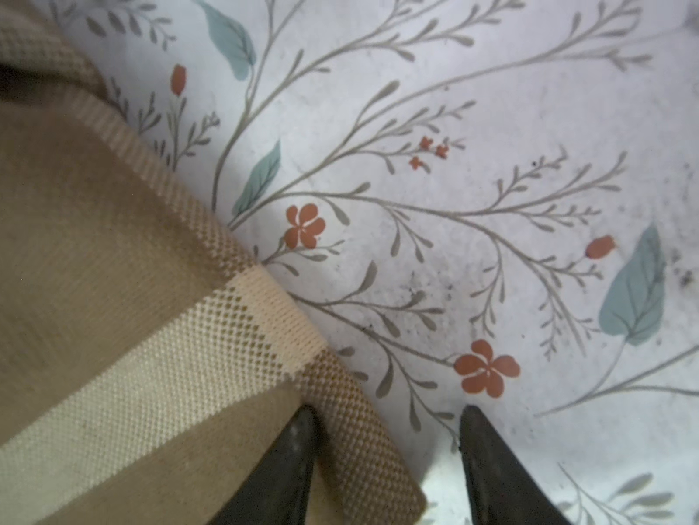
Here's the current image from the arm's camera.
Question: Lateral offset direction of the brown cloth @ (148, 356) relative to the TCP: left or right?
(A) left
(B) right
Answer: (A) left

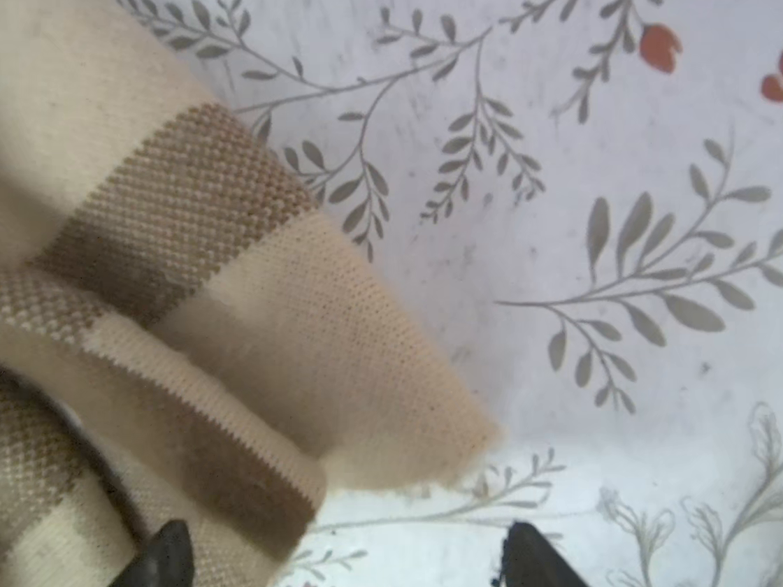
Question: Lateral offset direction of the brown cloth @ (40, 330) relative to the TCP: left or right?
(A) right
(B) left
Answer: (B) left

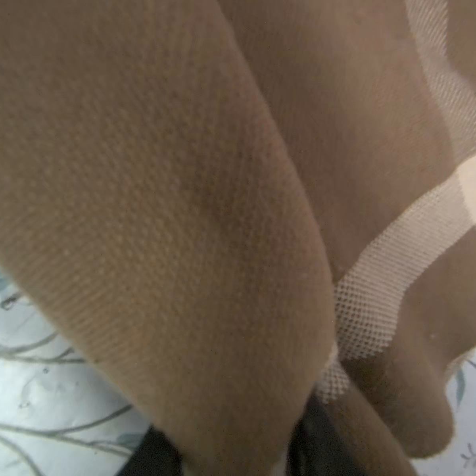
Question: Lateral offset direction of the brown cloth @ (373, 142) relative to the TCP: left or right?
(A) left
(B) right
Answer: (B) right

